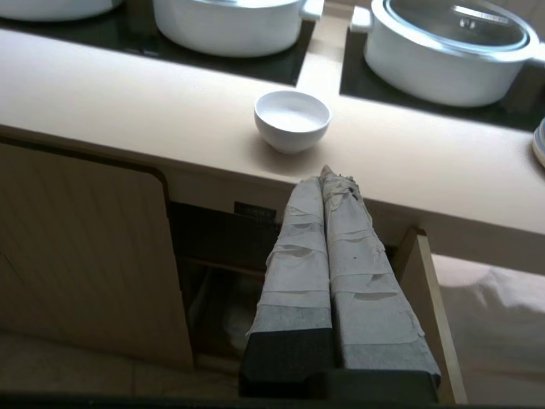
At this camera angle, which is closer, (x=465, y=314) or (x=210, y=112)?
(x=210, y=112)

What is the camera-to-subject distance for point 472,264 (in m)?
0.807

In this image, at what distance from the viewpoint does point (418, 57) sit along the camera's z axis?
26.44 inches

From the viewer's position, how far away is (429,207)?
0.520 metres

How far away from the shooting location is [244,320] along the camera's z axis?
3.462 ft

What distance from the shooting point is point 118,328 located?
103.7cm

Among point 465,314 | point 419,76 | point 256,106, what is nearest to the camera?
point 256,106

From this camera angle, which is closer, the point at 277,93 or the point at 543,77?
the point at 277,93

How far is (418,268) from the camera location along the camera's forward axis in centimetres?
51.5

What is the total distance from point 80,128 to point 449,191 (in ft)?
1.879

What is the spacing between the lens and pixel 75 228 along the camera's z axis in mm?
708

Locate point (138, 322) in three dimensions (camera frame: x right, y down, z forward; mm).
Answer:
(-352, 313, 985)

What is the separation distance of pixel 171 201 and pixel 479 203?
0.494 meters

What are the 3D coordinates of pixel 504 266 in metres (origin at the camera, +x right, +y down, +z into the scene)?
(0.375, 0.101, 0.569)

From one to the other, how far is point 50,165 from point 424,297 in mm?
597

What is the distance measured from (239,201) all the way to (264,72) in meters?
0.310

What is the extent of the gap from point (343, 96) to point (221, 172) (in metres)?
0.322

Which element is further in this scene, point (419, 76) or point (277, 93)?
point (419, 76)

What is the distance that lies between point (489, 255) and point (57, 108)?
721 mm

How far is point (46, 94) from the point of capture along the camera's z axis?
62.1 centimetres

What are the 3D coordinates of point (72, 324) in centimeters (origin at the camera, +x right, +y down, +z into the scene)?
(-57.1, 34.2, 107.4)

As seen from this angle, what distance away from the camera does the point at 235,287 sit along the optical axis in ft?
3.631

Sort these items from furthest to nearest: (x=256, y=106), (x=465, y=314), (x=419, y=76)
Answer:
(x=465, y=314) → (x=419, y=76) → (x=256, y=106)
